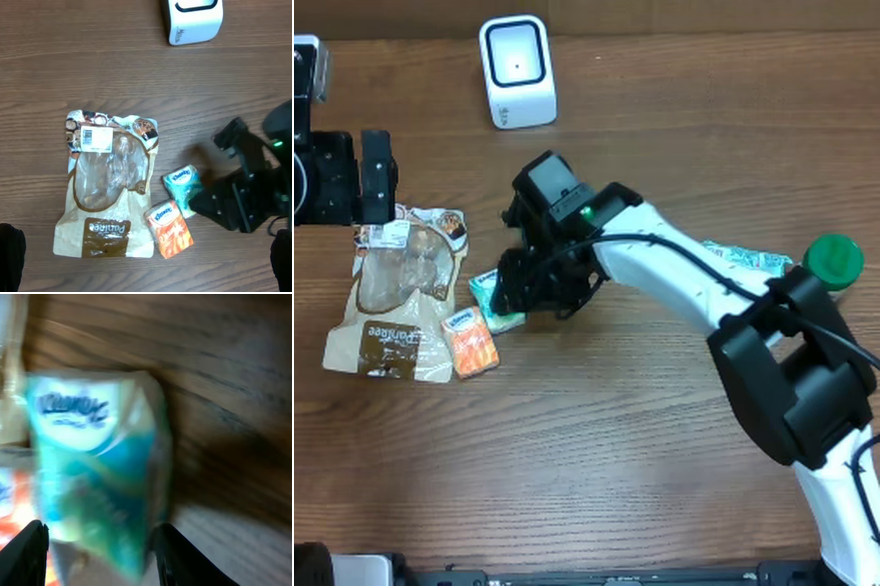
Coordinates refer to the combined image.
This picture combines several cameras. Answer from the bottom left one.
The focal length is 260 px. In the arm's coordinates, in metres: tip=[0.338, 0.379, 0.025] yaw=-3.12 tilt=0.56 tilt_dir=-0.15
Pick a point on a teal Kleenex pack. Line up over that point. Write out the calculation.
Teal Kleenex pack: at (97, 456)
Where the gripper would land: (107, 535)
Offset right in the picture ≈ -0.003 m
Offset up in the picture ≈ 0.030 m
Picture right, in the arm's axes = (cos(yaw), sin(yaw)) = (cos(-3.12), sin(-3.12)) = (-1.000, -0.022)
Picture up, in the arm's axes = (-sin(yaw), cos(yaw)) = (0.022, -1.000)
Move = offset right × picture right + offset up × picture up = -0.003 × (-1.000, -0.022) + 0.030 × (0.022, -1.000) = (0.004, -0.030) m
New position = tip + move = (0.338, 0.379) + (0.004, -0.030) = (0.342, 0.349) m
Length of the move = √(0.004² + (-0.030)²) = 0.030 m
Lined up before the move (within 0.02 m)? 0.030 ≥ 0.02, so no
